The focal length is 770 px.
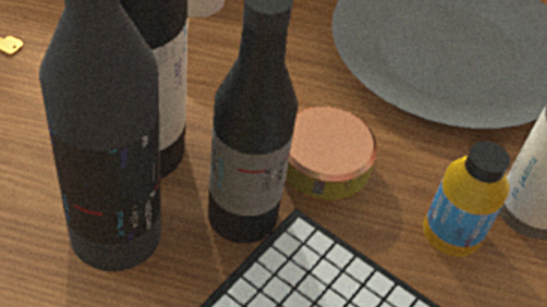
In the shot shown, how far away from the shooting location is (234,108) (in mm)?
523

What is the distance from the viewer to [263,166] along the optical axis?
557 millimetres

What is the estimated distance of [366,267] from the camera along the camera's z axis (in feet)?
2.005

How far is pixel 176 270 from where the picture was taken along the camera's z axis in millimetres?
610

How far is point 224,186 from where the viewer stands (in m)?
0.584

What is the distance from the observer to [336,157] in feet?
2.154

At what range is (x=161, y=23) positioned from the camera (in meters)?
0.532

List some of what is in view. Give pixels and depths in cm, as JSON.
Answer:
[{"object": "can", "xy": [330, 154], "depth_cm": 65.8}, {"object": "bottle", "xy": [254, 123], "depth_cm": 52.4}]

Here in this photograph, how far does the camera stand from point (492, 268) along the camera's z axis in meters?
0.644
